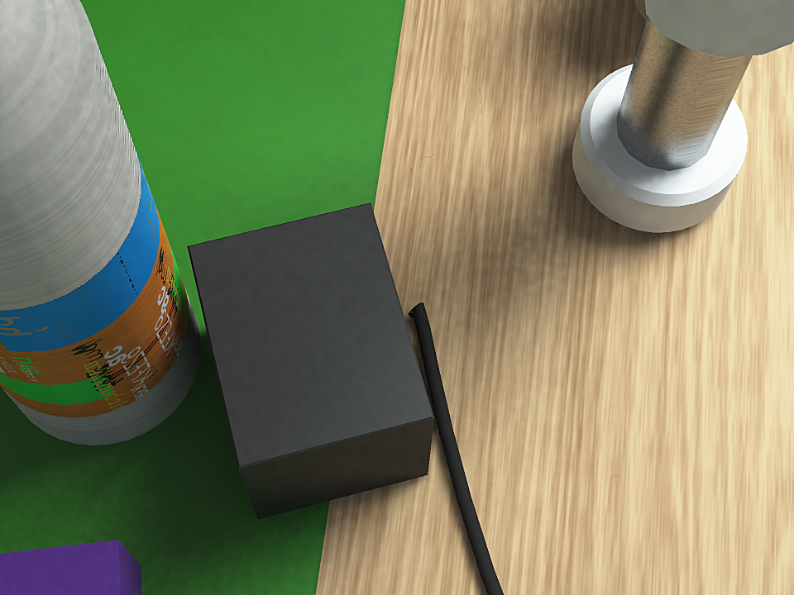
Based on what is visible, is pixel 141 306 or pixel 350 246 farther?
pixel 350 246

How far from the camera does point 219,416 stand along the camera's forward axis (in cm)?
57.2

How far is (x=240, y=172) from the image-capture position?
620mm

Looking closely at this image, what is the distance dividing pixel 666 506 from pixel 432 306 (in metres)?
0.136

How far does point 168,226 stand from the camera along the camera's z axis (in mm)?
608

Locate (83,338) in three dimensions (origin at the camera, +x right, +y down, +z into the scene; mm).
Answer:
(-112, 15, 460)

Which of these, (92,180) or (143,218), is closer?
(92,180)

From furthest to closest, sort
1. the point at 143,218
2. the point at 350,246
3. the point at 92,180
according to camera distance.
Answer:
the point at 350,246, the point at 143,218, the point at 92,180

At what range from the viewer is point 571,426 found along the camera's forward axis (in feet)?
1.873

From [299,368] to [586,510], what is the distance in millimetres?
149

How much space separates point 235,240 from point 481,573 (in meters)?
0.172

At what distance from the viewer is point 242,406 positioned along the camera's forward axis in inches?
19.18

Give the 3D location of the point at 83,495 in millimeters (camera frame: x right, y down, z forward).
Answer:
(-135, 85, 558)

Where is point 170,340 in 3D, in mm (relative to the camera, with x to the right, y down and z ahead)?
(-92, 18, 524)

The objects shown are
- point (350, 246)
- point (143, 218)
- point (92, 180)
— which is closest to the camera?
point (92, 180)

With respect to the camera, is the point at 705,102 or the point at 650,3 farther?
the point at 705,102

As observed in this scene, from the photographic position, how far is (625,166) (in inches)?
22.93

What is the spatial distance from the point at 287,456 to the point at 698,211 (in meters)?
0.232

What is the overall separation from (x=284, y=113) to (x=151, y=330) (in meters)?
0.175

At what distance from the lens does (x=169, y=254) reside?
1.649ft

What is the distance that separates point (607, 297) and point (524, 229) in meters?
0.051

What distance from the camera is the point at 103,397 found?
1.686ft

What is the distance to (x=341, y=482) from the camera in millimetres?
534
